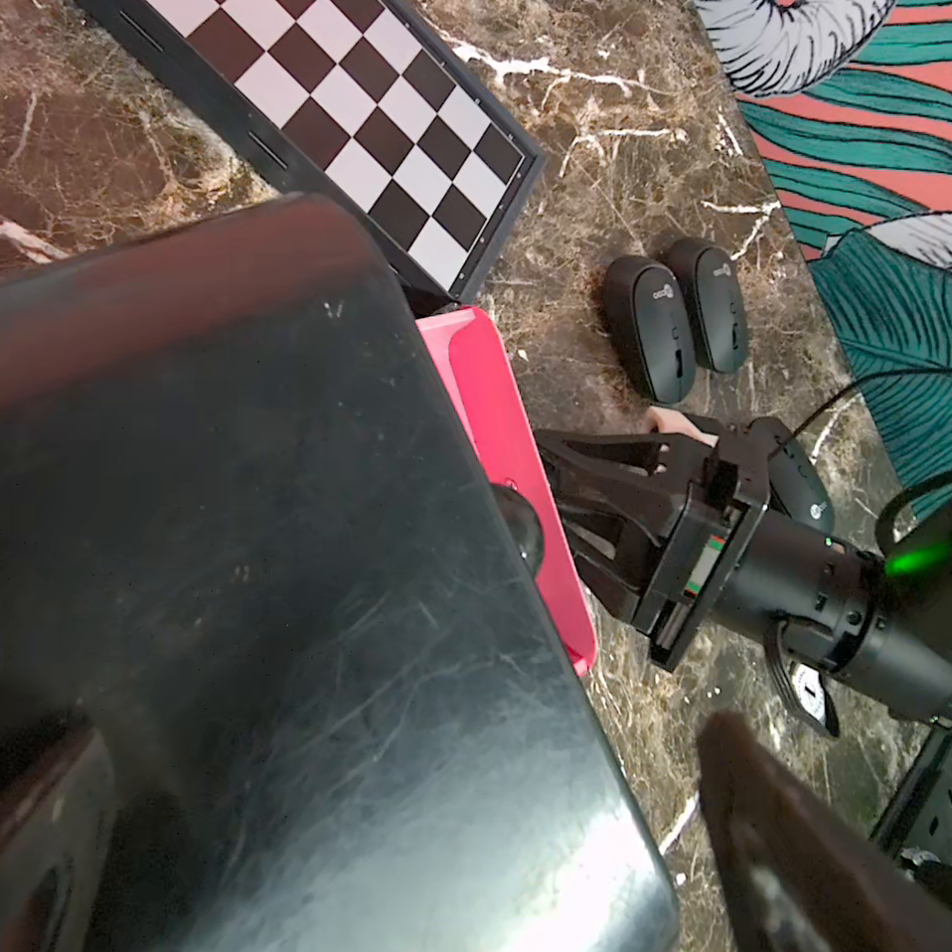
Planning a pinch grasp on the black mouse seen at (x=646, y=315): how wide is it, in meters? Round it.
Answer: ~0.05 meters.
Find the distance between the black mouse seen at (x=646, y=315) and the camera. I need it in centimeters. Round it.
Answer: ~42 centimeters.
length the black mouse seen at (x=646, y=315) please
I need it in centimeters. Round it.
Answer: ~10 centimeters.
